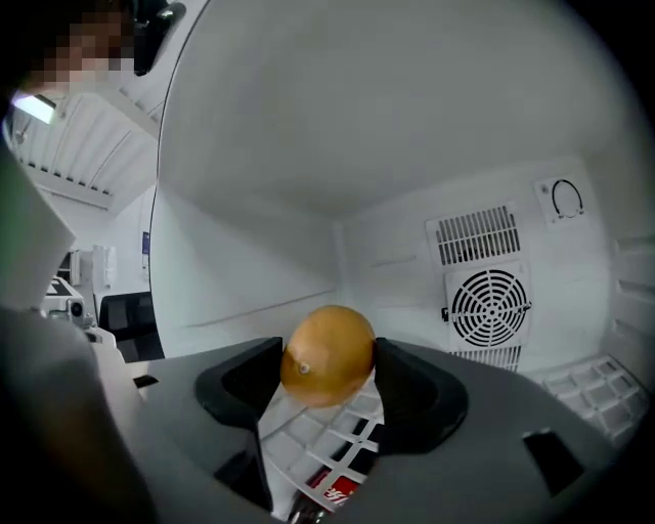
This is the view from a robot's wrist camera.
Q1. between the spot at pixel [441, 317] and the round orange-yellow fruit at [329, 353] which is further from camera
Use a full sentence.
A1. In terms of distance to the camera, between the spot at pixel [441, 317] and the round orange-yellow fruit at [329, 353] the larger belongs to the spot at pixel [441, 317].

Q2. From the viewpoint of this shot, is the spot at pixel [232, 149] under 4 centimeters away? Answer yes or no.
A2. No

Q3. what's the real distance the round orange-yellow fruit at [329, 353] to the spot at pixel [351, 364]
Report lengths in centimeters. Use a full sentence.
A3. The 3D distance between the round orange-yellow fruit at [329, 353] and the spot at pixel [351, 364] comes to 1.5 centimeters.

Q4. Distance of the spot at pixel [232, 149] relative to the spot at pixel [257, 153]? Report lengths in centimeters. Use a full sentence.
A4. The actual distance between the spot at pixel [257, 153] and the spot at pixel [232, 149] is close to 1.4 centimeters.

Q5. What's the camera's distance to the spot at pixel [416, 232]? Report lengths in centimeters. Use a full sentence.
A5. The depth of the spot at pixel [416, 232] is 15.6 centimeters.

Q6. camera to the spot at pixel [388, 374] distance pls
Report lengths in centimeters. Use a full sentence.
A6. In camera coordinates, the spot at pixel [388, 374] has a depth of 6.8 centimeters.

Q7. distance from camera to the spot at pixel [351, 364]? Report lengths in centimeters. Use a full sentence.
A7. Measured from the camera, the spot at pixel [351, 364] is 7.6 centimeters away.

